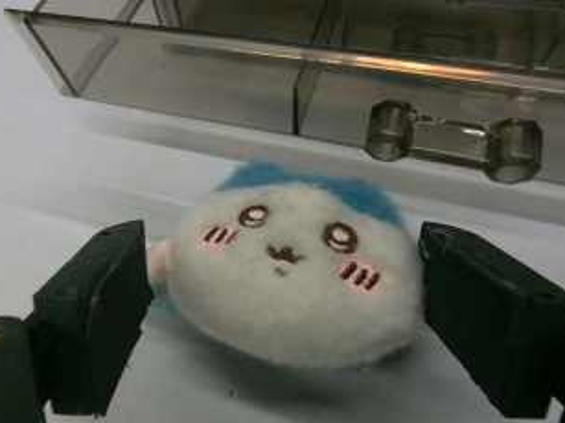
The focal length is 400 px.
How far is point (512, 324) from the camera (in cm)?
6.3
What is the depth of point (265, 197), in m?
0.10
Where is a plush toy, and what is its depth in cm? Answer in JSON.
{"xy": [289, 276], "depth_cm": 8.8}
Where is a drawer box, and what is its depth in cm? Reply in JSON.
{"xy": [370, 83], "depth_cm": 8.6}
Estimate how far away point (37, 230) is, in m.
0.14
